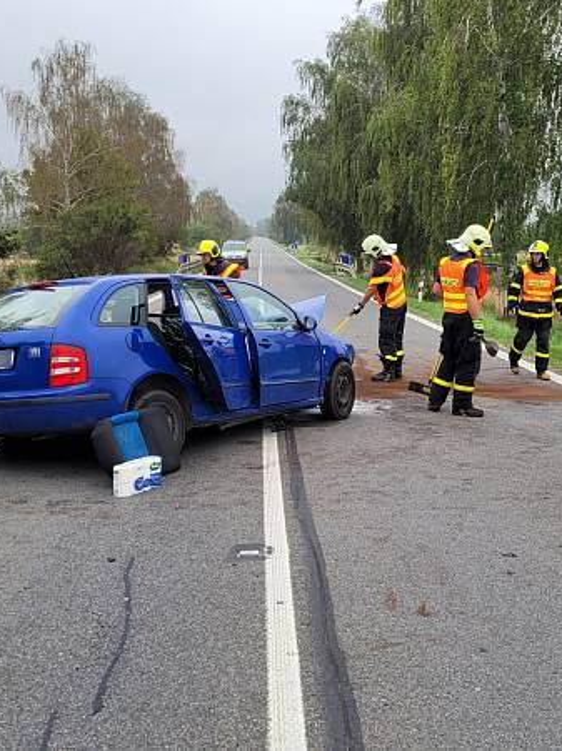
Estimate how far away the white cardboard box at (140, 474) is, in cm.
598.4
